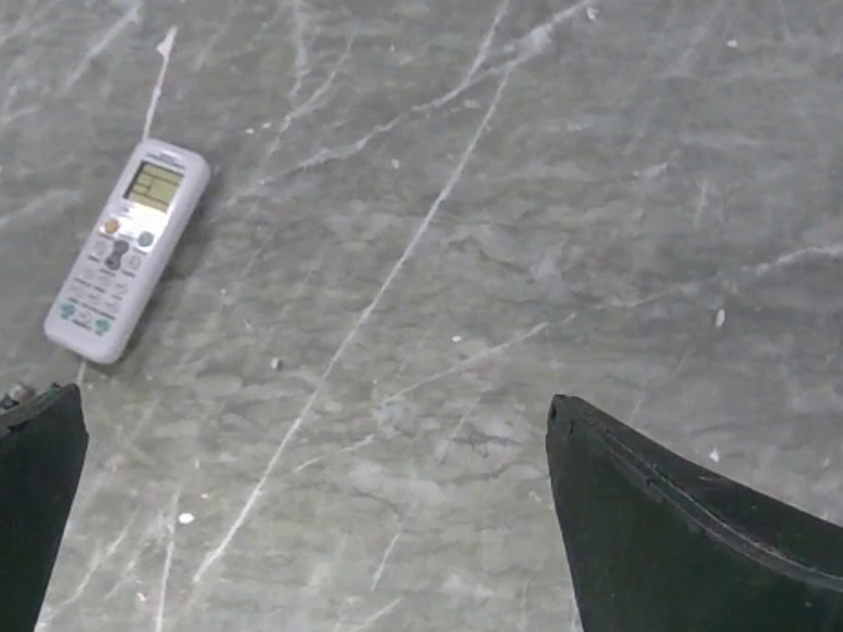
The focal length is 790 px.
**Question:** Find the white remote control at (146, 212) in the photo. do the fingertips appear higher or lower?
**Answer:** lower

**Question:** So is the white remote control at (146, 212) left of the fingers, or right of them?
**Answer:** left

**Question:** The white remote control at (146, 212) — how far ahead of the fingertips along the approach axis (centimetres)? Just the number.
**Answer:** 25.2

